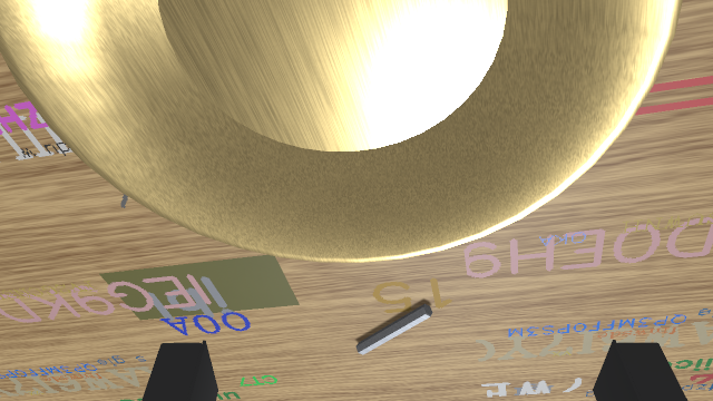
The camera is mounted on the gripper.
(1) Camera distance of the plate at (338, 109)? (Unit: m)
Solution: 0.186 m
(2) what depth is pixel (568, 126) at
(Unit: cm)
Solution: 17.1 cm
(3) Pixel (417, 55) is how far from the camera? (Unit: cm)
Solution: 17.1 cm
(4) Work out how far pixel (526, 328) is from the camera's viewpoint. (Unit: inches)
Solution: 11.2 in
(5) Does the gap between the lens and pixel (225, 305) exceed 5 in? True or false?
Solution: true
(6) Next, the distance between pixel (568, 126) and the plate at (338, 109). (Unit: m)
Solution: 0.071 m
